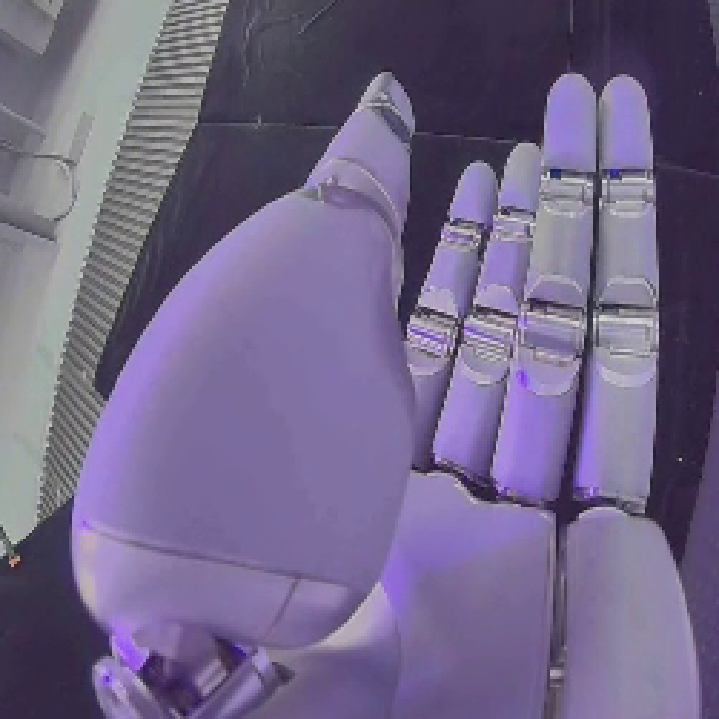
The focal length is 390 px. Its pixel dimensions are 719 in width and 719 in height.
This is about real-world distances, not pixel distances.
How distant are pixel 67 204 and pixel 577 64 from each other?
5.962 ft

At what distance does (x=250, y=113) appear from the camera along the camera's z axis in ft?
3.010

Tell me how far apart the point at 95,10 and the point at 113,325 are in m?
1.445

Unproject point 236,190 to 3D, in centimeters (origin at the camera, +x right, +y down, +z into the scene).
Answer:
(-31.9, -34.0, 92.6)

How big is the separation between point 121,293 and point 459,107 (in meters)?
1.127

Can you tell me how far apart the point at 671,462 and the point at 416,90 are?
0.752 meters

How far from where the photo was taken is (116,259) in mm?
1170

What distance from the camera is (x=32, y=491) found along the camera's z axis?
4.427 ft

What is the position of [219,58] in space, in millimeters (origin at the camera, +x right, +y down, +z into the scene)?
(-435, -716, 978)

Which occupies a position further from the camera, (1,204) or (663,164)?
(1,204)

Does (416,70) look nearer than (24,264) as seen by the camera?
Yes

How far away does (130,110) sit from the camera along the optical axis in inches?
46.90

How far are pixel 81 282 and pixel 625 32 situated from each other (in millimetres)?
1770

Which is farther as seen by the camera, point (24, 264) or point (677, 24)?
point (24, 264)

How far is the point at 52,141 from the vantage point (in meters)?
1.399

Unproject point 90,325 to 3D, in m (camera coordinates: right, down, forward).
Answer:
(-0.970, -0.054, 1.215)

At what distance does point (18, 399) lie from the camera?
1.410 metres

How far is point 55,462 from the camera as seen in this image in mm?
1281

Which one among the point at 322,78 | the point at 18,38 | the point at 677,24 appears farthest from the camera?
the point at 18,38

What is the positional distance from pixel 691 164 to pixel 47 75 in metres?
2.671

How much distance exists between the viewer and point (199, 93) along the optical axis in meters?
1.043

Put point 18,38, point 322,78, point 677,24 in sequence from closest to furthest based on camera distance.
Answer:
point 677,24 < point 322,78 < point 18,38

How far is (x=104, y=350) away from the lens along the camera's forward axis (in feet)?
3.693
